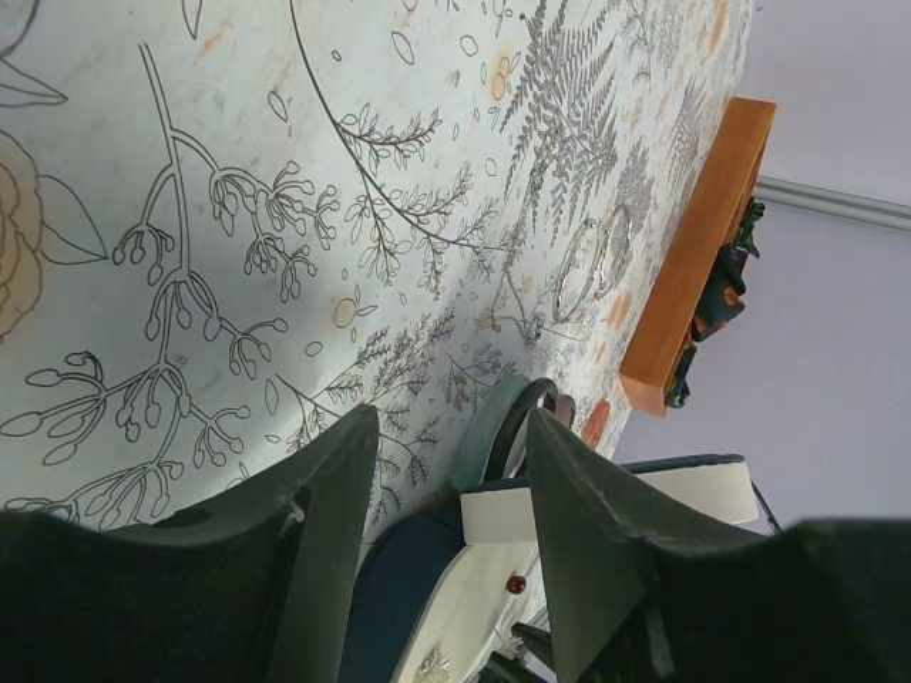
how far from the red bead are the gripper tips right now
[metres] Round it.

0.20 metres

